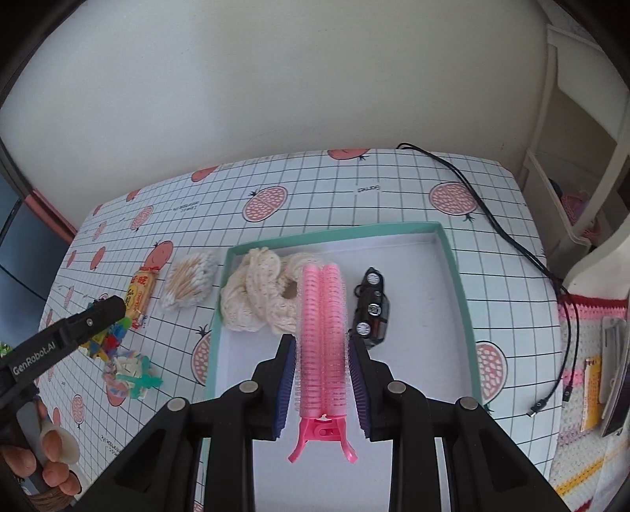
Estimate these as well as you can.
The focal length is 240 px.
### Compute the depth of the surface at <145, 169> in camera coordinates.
51.1 cm

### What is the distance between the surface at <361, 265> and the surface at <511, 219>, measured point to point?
21.2 cm

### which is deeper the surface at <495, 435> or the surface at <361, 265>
the surface at <361, 265>

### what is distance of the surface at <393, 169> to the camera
30.6 cm

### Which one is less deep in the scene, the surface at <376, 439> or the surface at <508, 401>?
the surface at <376, 439>

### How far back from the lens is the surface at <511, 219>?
23.1 cm

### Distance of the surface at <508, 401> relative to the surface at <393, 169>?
31.6 cm

